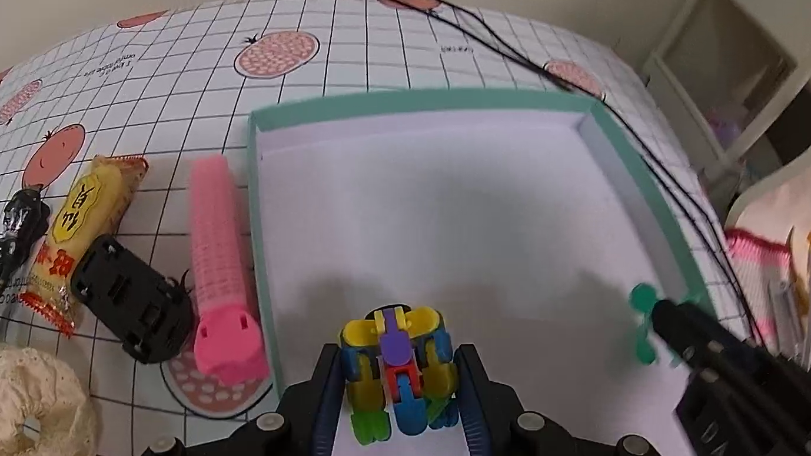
Input: To increase the gap between the yellow snack packet located at (97, 201) and the pink hair roller located at (228, 339) by moving only the yellow snack packet located at (97, 201), do I sweep it left or right in the image?
Output: Left.
Input: In a mirrored, selfie-style preview of this shot, which way from the pink hair roller located at (228, 339) is the yellow snack packet located at (97, 201): left or right?
Output: Right.
Input: Sweeping a ruler's edge bottom-to-top across the picture, which object does it meet first, the yellow snack packet located at (97, 201) or the pink hair roller located at (228, 339)?
Output: The pink hair roller.
